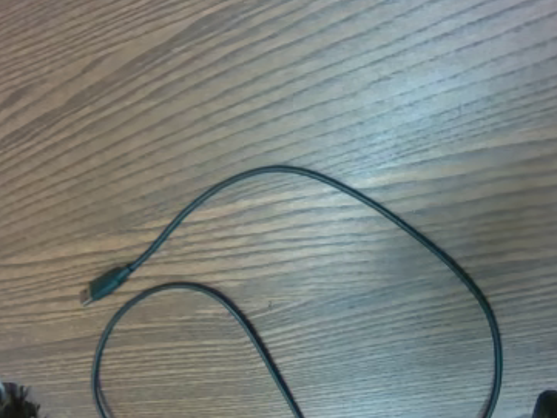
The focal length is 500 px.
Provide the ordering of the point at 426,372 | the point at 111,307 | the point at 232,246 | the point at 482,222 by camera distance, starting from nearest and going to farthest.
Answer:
the point at 482,222
the point at 426,372
the point at 232,246
the point at 111,307

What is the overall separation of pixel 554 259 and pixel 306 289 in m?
0.148

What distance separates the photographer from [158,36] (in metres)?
0.335

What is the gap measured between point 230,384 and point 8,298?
20.0 centimetres

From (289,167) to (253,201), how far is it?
33 mm

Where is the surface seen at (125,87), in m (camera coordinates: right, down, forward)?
(-0.104, -0.083, 0.348)

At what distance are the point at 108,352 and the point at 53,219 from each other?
4.32 inches

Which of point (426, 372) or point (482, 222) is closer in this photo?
point (482, 222)

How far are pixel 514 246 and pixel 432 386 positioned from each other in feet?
0.332

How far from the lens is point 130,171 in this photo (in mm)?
355

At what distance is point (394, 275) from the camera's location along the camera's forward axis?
30.6 cm

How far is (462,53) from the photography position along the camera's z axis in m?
0.279

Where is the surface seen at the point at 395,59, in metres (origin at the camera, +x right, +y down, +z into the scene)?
(0.068, -0.086, 0.290)

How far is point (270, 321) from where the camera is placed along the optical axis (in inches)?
13.23

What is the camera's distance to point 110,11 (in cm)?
34.4

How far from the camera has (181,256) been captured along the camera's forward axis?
1.152 feet

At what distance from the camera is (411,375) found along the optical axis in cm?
31.1

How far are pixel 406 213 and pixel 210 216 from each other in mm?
129

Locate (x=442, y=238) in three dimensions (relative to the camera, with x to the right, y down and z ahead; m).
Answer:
(0.097, 0.018, 0.295)

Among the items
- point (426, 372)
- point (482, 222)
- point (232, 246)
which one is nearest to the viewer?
point (482, 222)

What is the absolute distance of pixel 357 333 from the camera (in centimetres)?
31.8

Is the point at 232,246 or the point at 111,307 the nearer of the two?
the point at 232,246

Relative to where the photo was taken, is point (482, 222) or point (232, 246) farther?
point (232, 246)
